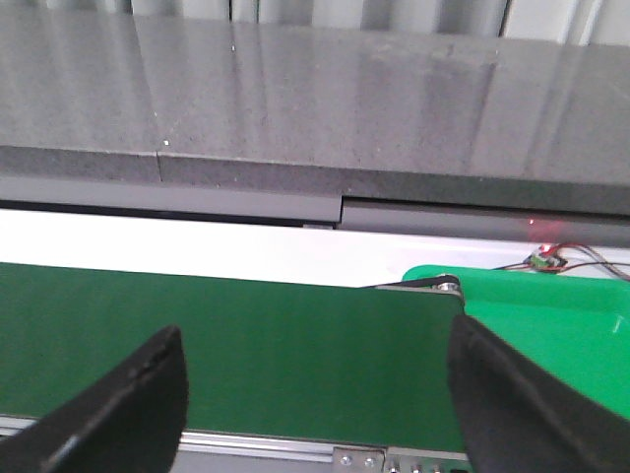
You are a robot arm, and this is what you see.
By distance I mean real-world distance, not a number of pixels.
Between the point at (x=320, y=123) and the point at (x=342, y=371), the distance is 37.9 cm.
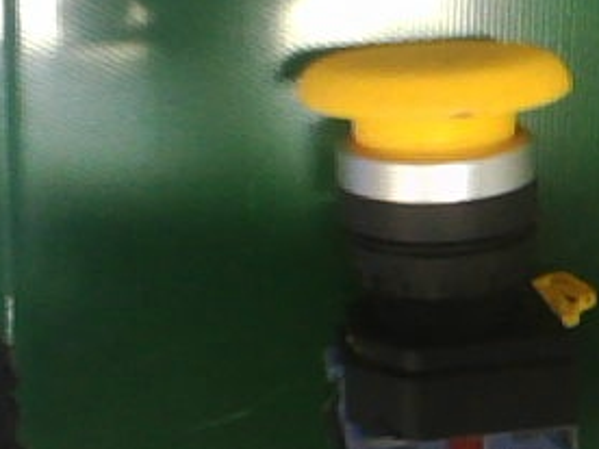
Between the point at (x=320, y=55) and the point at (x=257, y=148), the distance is 1.8 cm.
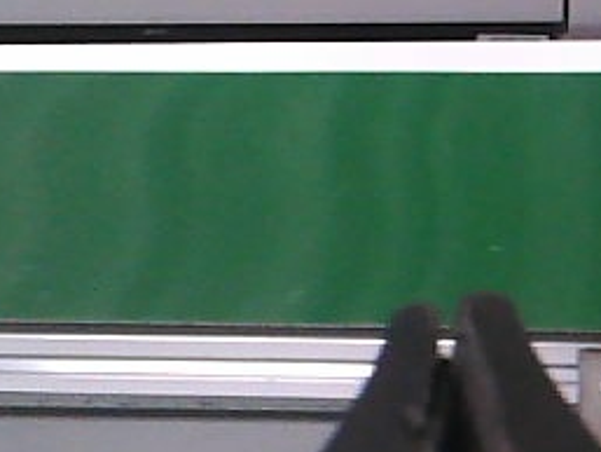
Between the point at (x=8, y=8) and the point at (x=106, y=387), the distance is 37.3 cm.
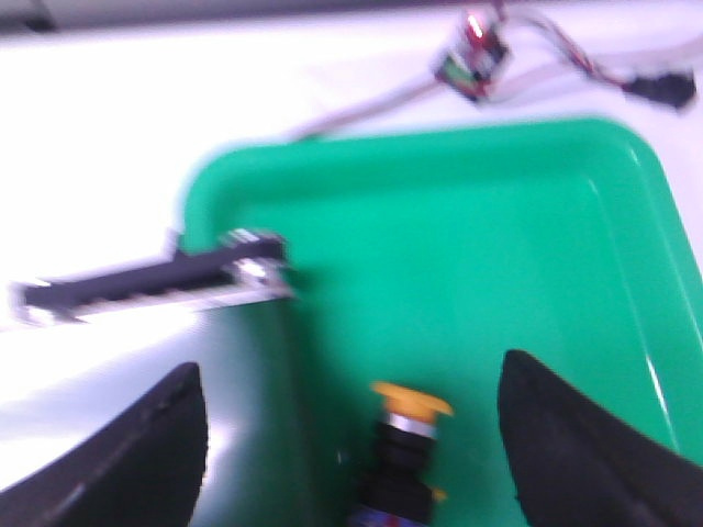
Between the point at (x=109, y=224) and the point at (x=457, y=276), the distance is 18.4 cm.
